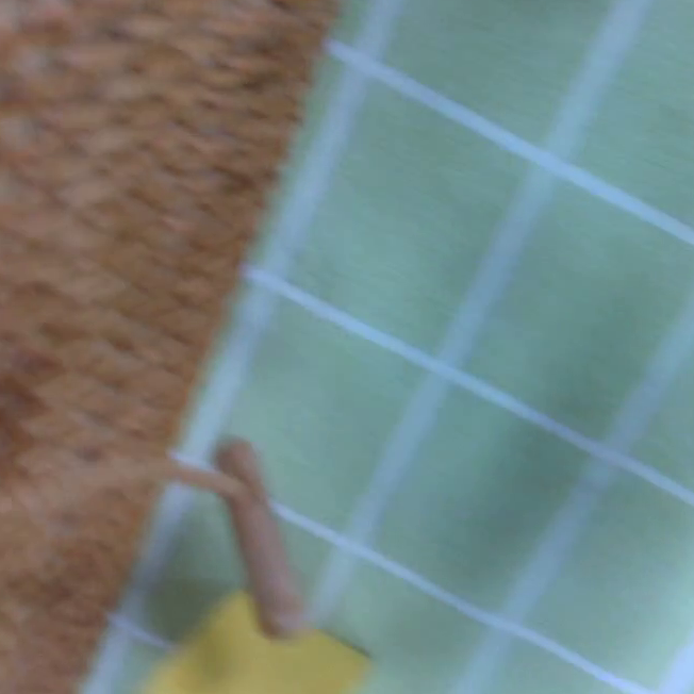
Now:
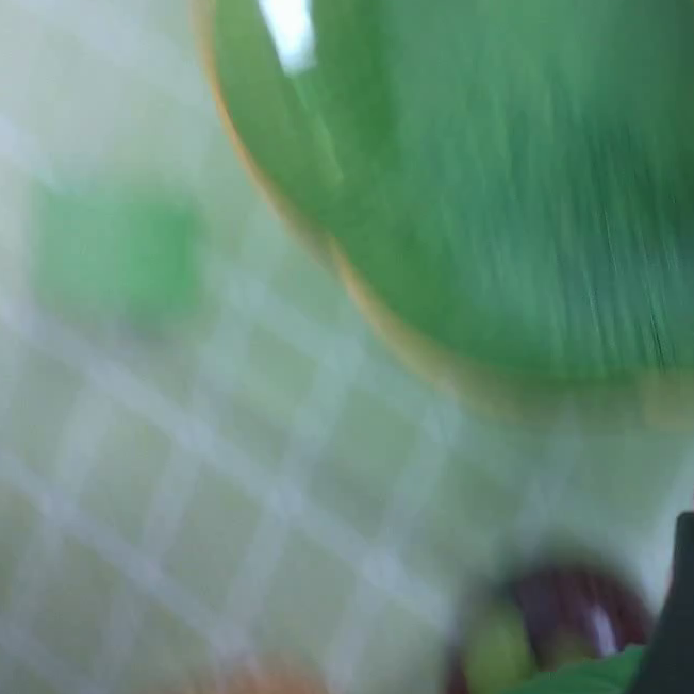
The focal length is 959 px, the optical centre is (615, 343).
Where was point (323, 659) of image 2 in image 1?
out of view
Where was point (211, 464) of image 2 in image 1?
out of view
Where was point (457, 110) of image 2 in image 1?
out of view
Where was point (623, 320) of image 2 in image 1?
out of view
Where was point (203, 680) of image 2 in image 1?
out of view
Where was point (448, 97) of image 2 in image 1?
out of view
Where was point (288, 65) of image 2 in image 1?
out of view
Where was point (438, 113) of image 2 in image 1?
out of view
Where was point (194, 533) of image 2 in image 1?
out of view
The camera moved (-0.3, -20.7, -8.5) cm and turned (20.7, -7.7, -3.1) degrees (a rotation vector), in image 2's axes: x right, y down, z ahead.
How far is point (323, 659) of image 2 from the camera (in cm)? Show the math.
Match in image 1: out of view, so can't triangulate
Estimated depth ≈ 31.6 cm
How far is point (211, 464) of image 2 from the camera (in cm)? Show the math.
Match in image 1: out of view, so can't triangulate
Estimated depth ≈ 33.5 cm
